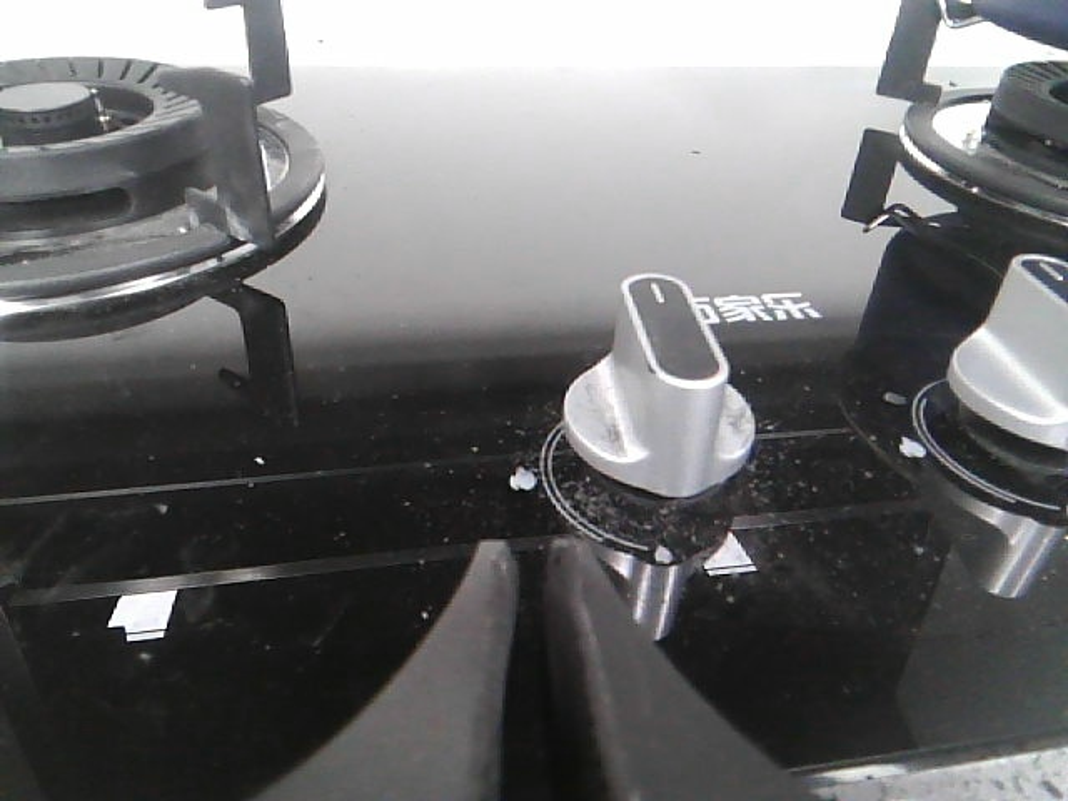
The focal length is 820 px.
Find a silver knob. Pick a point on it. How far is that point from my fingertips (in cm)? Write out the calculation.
Where the fingertips would meet: at (532, 600), depth ≈ 11.6 cm
Silver knob: at (659, 409), depth ≈ 16.0 cm
Forward = object depth - fingertip depth = 16.0 - 11.6 = 4.4 cm
Right of the fingertips ≈ 2.5 cm
Down from the fingertips ≈ -2.5 cm
Total distance = sqrt(forward^2 + right^2 + down^2) = sqrt(4.4^2 + 2.5^2 + (-2.5)^2) = 5.6 cm
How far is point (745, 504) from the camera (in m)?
0.185
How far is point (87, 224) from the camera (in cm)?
26.5
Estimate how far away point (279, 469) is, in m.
0.194
